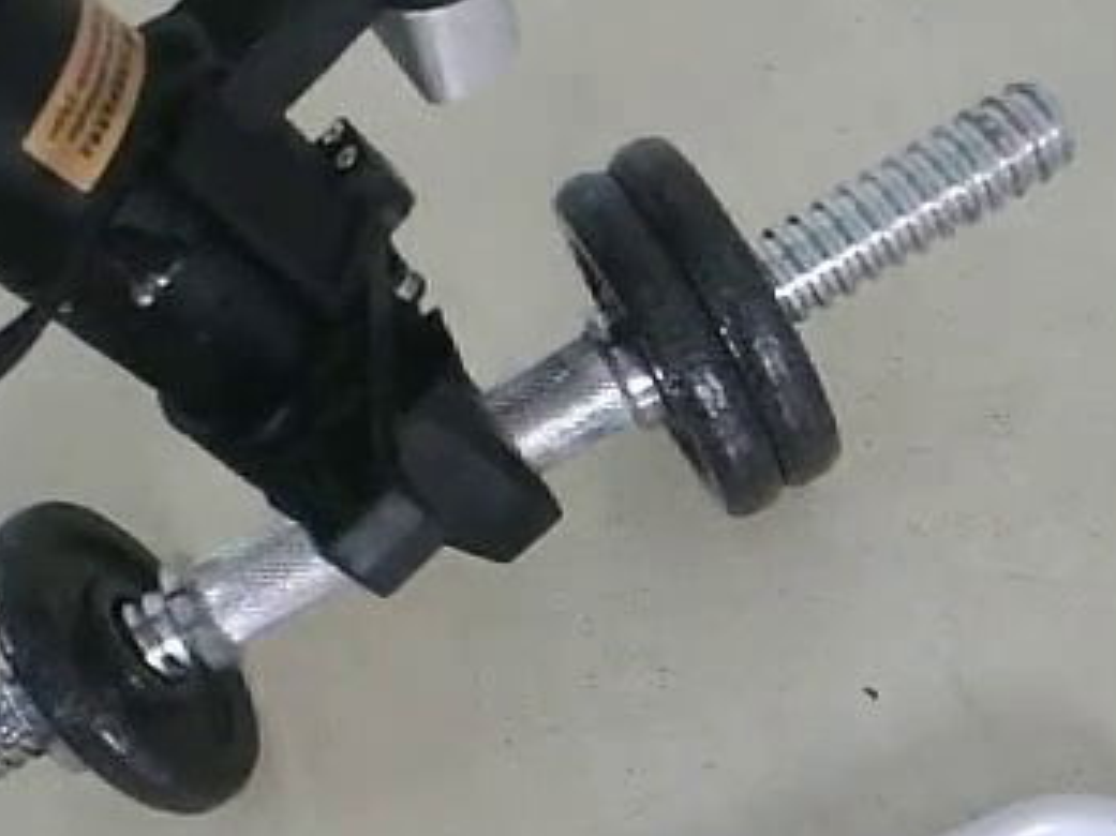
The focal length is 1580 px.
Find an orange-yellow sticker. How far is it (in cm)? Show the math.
Pixel: (91, 94)
Opposite edges: (57, 179), (121, 21)
Size in pixels = √((121 - 57)² + (179 - 21)²) = 170 px
Real size ≈ 3.2 cm
Depth = focal length · real size / size in pixels = 1580 · 3.2 / 170 = 29.7 cm
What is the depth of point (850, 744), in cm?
39.8
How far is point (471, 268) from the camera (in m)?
0.513
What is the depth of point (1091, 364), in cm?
42.6
